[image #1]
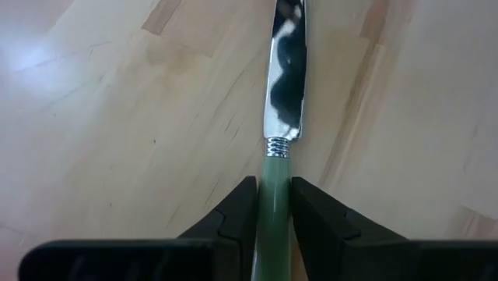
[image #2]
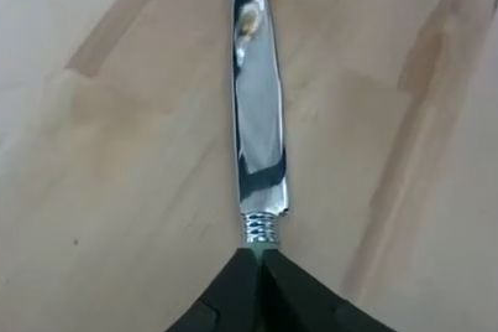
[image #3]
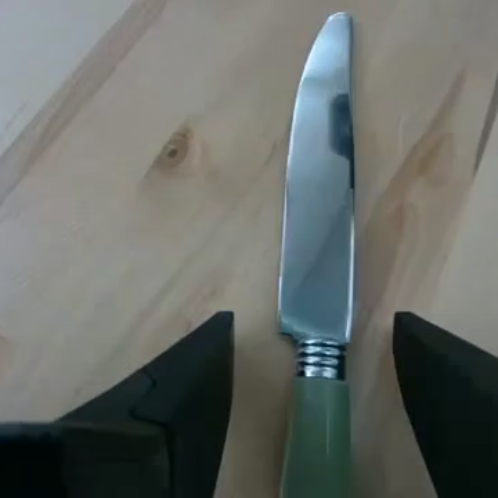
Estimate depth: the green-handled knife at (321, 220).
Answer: roughly 118 mm
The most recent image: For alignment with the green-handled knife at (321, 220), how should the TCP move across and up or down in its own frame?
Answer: right by 2 mm, up by 23 mm
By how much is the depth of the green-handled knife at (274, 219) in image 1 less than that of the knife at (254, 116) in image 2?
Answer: 35 mm
